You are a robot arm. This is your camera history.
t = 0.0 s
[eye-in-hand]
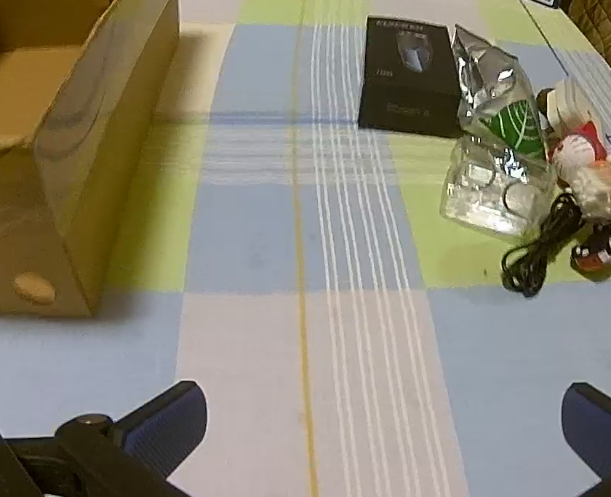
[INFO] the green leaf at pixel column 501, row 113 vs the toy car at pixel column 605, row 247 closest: The toy car.
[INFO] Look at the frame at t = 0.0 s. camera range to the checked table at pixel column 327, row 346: 299mm.
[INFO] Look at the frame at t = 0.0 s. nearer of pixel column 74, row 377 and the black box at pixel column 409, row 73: Pixel column 74, row 377.
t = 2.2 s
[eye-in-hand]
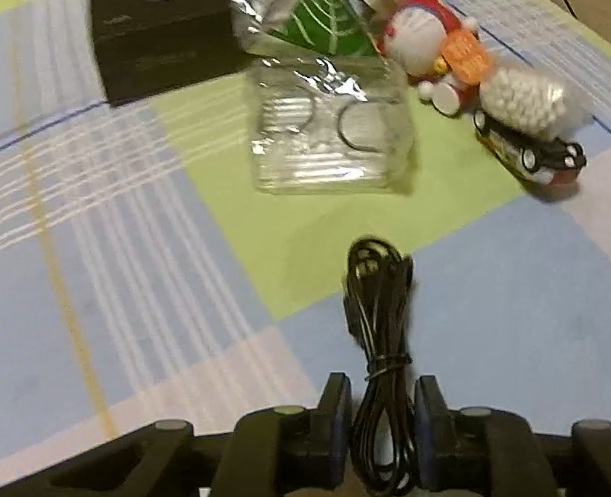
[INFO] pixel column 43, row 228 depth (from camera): 239mm.
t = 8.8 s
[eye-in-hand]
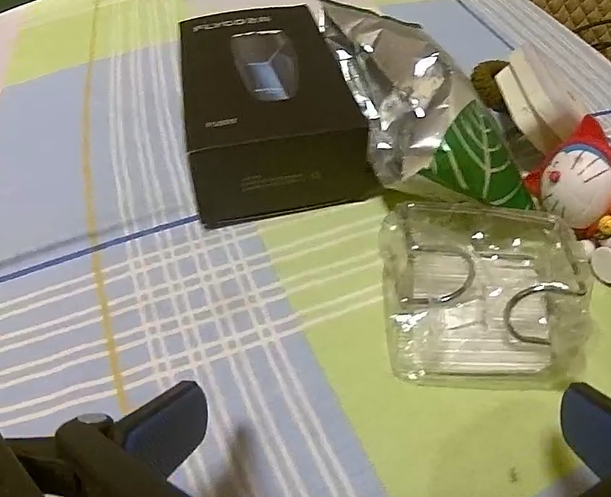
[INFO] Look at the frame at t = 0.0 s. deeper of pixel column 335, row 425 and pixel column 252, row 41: Pixel column 252, row 41.
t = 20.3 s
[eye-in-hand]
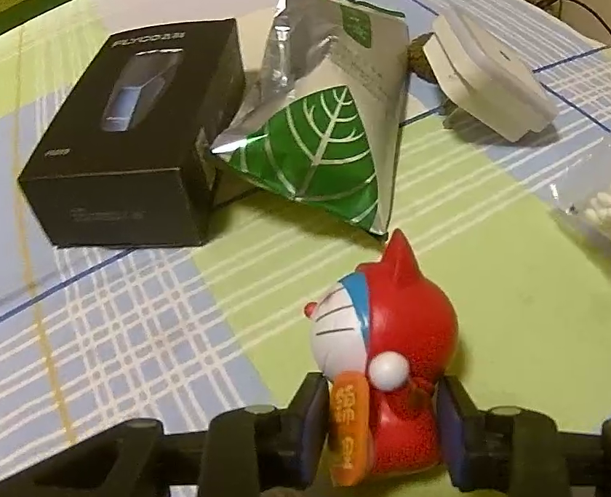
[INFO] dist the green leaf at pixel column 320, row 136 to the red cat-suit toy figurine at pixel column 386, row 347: 113mm.
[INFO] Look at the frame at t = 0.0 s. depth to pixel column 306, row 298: 321mm.
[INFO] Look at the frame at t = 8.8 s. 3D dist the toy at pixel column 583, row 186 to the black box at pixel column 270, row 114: 142mm.
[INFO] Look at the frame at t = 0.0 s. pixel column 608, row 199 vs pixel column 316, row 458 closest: Pixel column 316, row 458.
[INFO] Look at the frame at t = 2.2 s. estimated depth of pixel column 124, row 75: 275mm.
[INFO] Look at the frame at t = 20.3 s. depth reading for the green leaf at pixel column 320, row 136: 225mm.
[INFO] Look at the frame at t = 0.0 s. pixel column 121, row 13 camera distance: 301mm.
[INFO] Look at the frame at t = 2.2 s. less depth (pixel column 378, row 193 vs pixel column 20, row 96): Pixel column 378, row 193.
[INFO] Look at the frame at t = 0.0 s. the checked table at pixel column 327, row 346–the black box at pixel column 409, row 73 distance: 238mm.
